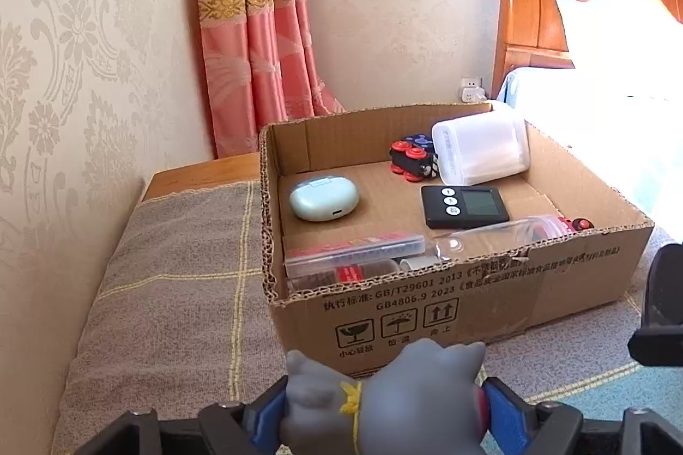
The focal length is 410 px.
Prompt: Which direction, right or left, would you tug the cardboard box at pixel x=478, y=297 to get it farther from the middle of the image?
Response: right

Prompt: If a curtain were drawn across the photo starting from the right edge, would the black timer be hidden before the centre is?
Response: yes

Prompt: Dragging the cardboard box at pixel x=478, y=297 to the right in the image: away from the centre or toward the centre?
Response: away from the centre

